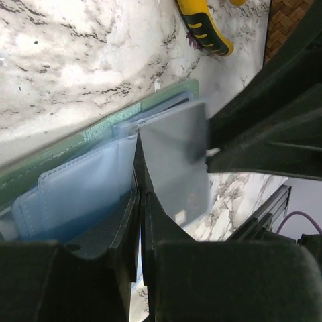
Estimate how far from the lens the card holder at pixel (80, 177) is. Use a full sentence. The card holder at pixel (80, 177) has a depth from the camera of 113 millimetres.
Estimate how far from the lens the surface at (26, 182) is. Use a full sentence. The surface at (26, 182) has a depth from the camera of 98 millimetres.
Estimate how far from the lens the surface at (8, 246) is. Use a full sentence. The surface at (8, 246) has a depth from the camera of 33 millimetres.
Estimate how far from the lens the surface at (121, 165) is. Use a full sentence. The surface at (121, 165) has a depth from the camera of 132 millimetres.
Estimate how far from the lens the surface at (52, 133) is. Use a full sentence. The surface at (52, 133) has a depth from the camera of 104 millimetres.
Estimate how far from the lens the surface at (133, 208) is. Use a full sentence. The surface at (133, 208) has a depth from the camera of 117 millimetres.
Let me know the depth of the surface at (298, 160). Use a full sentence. Measured from the camera, the surface at (298, 160) is 169 millimetres away.
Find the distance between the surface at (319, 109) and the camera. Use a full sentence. Measured from the camera, the surface at (319, 109) is 130 millimetres away.
